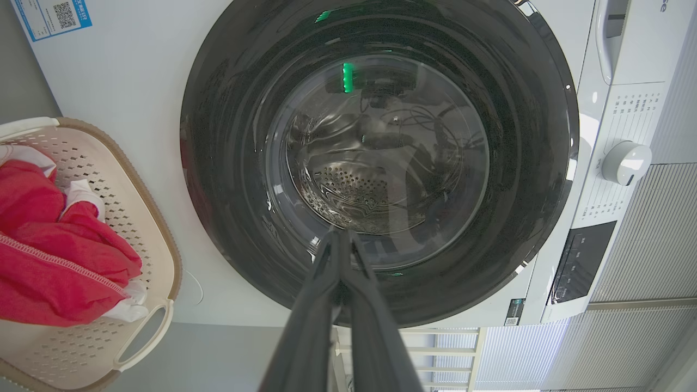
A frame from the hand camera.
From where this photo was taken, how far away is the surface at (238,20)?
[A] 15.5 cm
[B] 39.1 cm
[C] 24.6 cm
C

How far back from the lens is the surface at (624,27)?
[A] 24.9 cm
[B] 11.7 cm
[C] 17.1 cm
A

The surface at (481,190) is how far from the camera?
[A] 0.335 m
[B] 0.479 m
A

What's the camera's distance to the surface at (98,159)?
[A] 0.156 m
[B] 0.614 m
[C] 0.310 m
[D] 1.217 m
C

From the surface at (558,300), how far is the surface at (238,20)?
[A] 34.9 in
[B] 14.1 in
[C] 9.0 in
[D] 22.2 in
D

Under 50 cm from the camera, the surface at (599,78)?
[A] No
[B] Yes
B

